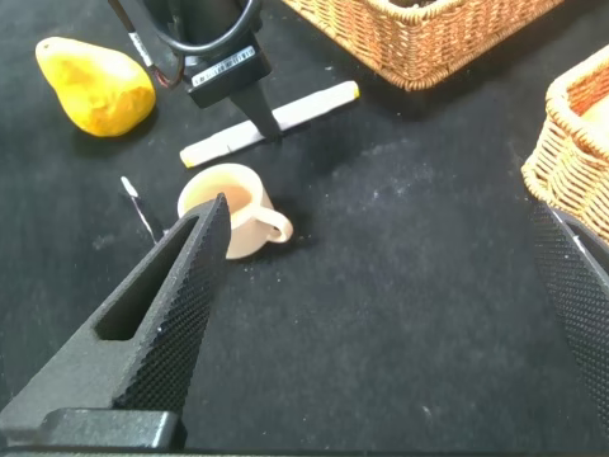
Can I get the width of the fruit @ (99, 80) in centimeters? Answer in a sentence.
The fruit @ (99, 80) has a width of 6.4 cm.
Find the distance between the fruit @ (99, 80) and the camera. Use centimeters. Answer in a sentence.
By my estimate, the fruit @ (99, 80) is 32.5 cm from the camera.
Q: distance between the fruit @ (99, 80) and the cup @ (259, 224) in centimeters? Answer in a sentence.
The distance of the fruit @ (99, 80) from the cup @ (259, 224) is about 19.4 cm.
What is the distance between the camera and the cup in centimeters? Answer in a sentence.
The cup lies at roughly 26.1 cm from the camera.
